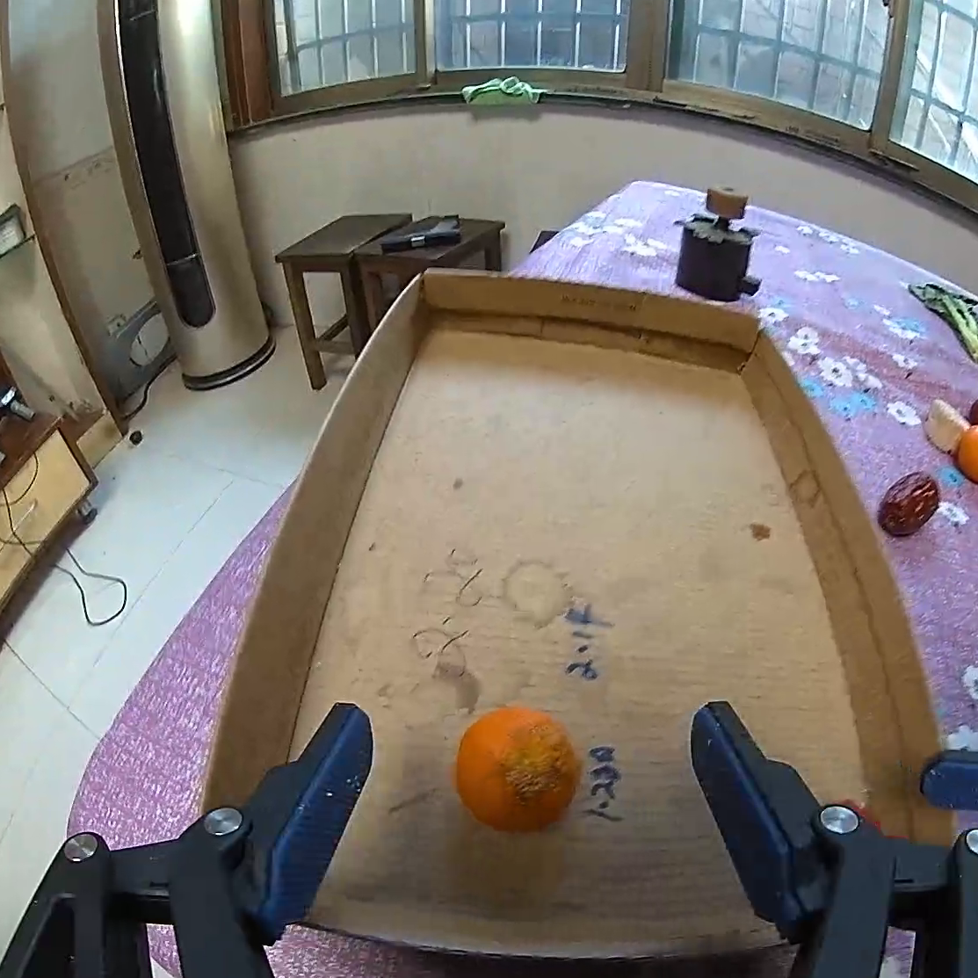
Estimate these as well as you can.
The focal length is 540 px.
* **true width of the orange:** 1.3 inches
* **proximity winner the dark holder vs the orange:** The orange
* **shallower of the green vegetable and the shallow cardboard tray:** The shallow cardboard tray
